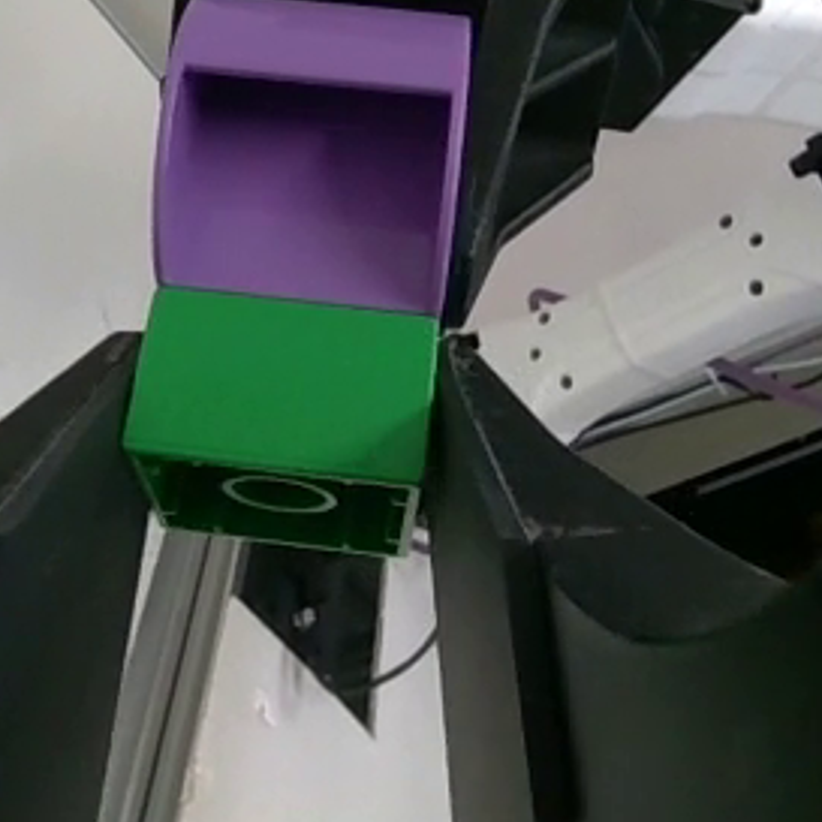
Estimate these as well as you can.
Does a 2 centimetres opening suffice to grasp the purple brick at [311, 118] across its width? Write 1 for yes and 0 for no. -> 0
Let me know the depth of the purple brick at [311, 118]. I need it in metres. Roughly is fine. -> approximately 0.14 metres
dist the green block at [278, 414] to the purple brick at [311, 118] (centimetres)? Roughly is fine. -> approximately 3 centimetres
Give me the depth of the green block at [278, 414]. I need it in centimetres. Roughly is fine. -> approximately 13 centimetres
